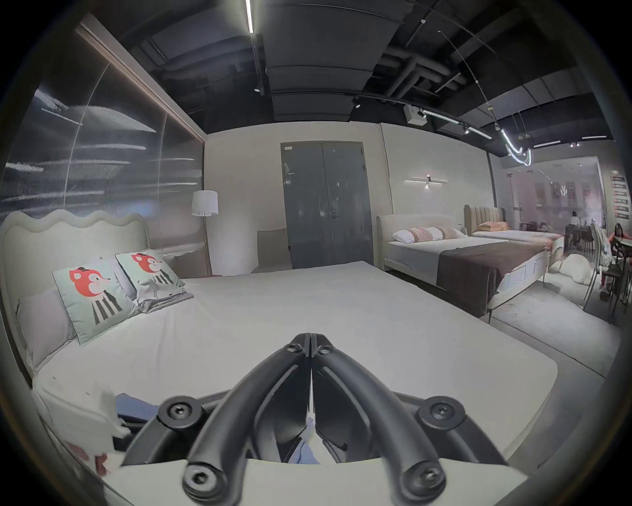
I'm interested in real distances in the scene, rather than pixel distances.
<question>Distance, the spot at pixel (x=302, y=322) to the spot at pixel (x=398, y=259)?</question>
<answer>2.32 m</answer>
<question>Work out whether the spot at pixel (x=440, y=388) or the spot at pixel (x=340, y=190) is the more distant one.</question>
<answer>The spot at pixel (x=340, y=190)</answer>
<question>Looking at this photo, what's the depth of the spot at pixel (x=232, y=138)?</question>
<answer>2.65 m</answer>
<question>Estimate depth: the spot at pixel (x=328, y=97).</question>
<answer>2.14 m</answer>
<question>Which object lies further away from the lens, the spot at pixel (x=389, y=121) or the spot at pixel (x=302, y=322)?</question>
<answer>The spot at pixel (x=389, y=121)</answer>
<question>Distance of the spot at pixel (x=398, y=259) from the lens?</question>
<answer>2.56 m</answer>
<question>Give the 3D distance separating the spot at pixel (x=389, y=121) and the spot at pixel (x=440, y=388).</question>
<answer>4.12 m</answer>
